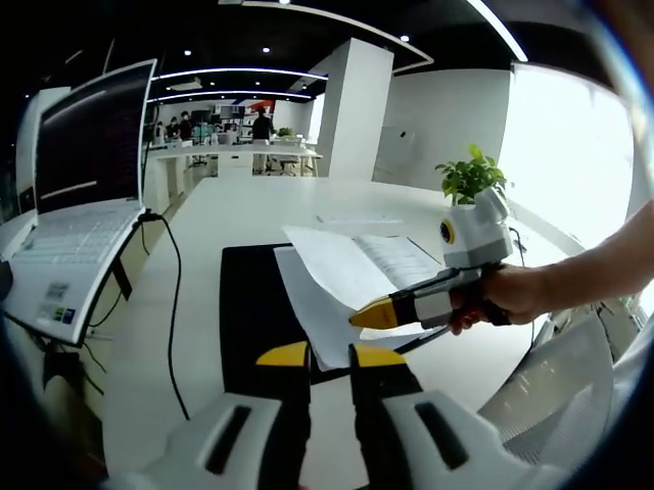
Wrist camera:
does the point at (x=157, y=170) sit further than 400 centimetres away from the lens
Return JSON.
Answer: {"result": false}
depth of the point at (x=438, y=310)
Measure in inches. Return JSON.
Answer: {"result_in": 6.6}
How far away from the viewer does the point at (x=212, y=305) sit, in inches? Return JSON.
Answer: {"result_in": 11.3}
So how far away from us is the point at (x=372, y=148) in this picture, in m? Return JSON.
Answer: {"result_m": 2.981}
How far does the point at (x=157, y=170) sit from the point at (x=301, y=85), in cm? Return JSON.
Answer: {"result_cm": 581.4}
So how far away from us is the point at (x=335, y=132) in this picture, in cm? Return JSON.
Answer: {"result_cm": 263.1}
